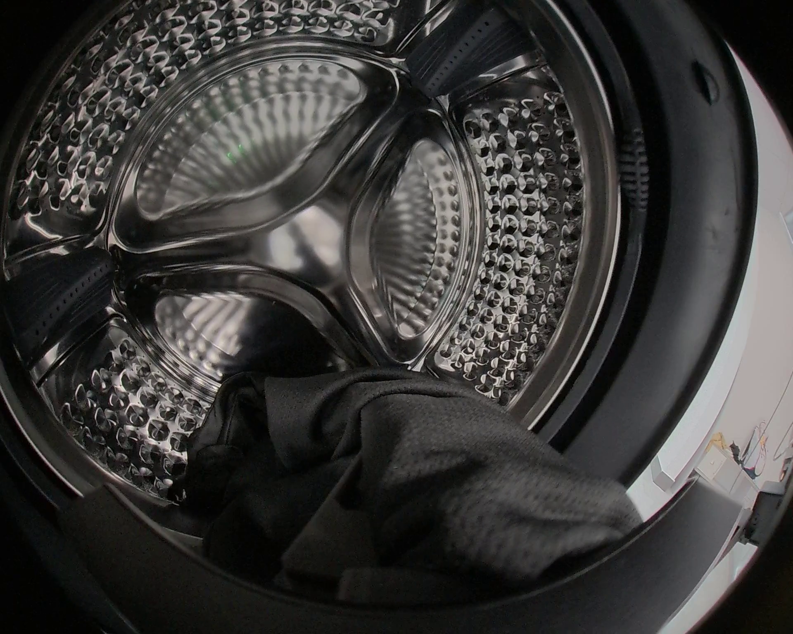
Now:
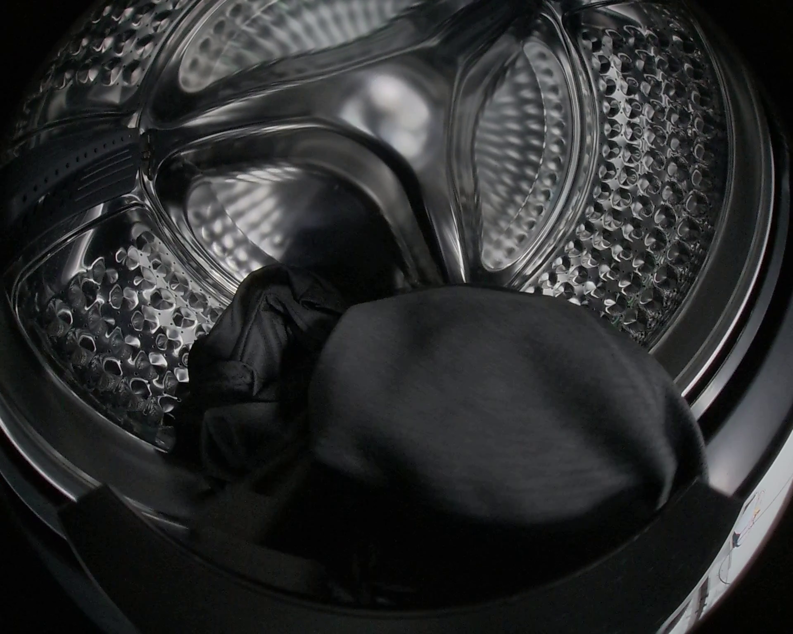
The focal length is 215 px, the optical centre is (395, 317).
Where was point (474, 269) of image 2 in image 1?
[394, 344]
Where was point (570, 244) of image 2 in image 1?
[469, 308]
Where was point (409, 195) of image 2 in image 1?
[328, 308]
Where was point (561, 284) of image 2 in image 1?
[466, 342]
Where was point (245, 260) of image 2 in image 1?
[208, 362]
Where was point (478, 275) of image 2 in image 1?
[398, 348]
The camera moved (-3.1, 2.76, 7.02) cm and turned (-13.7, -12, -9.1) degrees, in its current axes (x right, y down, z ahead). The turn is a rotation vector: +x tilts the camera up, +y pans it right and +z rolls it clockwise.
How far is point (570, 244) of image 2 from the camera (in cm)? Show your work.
Same point in image 1: (469, 308)
Lens distortion: too large to triangulate
Depth ≈ 20.9 cm
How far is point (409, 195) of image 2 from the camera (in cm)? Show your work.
Same point in image 1: (328, 308)
Lens distortion: too large to triangulate
Depth ≈ 17.0 cm
